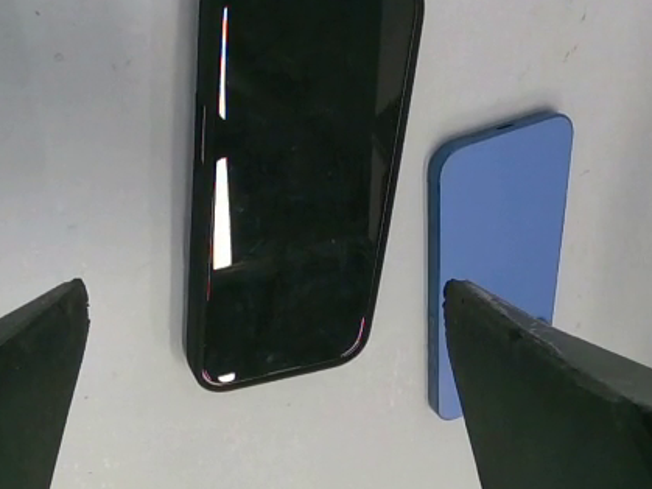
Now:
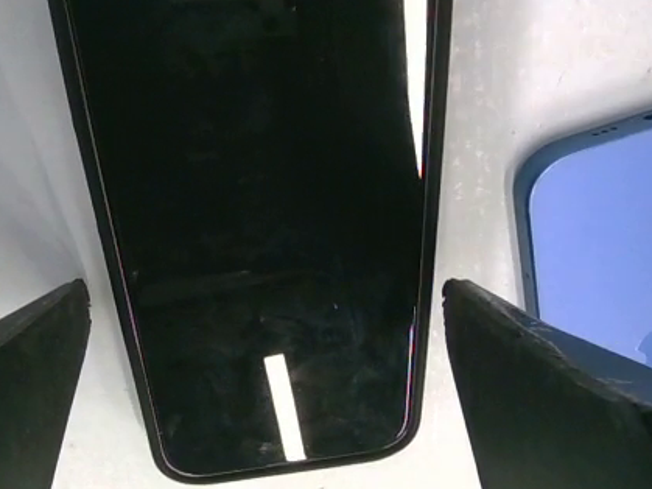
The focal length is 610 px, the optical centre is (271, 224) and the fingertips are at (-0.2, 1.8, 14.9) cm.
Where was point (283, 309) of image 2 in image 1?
[301, 242]
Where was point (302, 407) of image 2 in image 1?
[300, 322]
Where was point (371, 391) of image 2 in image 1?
[343, 307]
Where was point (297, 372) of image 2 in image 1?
[301, 293]
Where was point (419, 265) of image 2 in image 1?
[382, 218]
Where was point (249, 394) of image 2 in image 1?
[270, 311]
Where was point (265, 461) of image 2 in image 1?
[268, 369]
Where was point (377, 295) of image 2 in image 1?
[356, 235]
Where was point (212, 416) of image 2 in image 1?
[242, 330]
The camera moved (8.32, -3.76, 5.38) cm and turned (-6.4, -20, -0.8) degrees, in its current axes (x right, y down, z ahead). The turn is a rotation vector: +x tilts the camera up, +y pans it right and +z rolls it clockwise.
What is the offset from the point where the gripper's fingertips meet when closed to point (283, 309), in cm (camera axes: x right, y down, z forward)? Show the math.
In image 1: (301, 242)
Lens distortion: small
Without the rotation = (301, 242) rotated by (6.4, 20, 0.8) degrees = (529, 174)
Disparity in x = 529 - 283 = 246 px
Pixels from centre = 529 - 271 = 258 px
Depth = (focal length * move right - pixels from centre * move ahead) / disparity = (610 * 8.32 - 258 * 5.38) / 246 = (5075.2 - 1388.04) / 246 = 3687.16 / 246 = 15.0 cm
Right of the camera = (x - centre x) * depth / focal length = (283 - 271) * 15.0 / 610 = 0.3 cm
Down from the camera = (y - centre y) * depth / focal length = (309 - 224) * 15.0 / 610 = 2.1 cm
Offset = (right, down, depth) - fingertips = (0.3, 2.1, 15.0) - (-0.2, 1.8, 14.9) = (0.5, 0.3, 0.1) cm
Is that point where the fingertips would close? yes
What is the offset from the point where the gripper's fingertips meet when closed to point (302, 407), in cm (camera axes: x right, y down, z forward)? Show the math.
In image 1: (300, 322)
Lens distortion: small
Without the rotation = (300, 322) rotated by (6.4, 20, 0.8) degrees = (524, 259)
Disparity in x = 524 - 302 = 222 px
Pixels from centre = 524 - 271 = 253 px
Depth = (focal length * move right - pixels from centre * move ahead) / disparity = (610 * 8.32 - 253 * 5.38) / 222 = (5075.2 - 1361.14) / 222 = 3714.06 / 222 = 16.7 cm
Right of the camera = (x - centre x) * depth / focal length = (302 - 271) * 16.7 / 610 = 0.8 cm
Down from the camera = (y - centre y) * depth / focal length = (407 - 224) * 16.7 / 610 = 5.0 cm
Offset = (right, down, depth) - fingertips = (0.8, 5.0, 16.7) - (-0.2, 1.8, 14.9) = (1.0, 3.2, 1.8) cm
Is that point where the fingertips would close? no
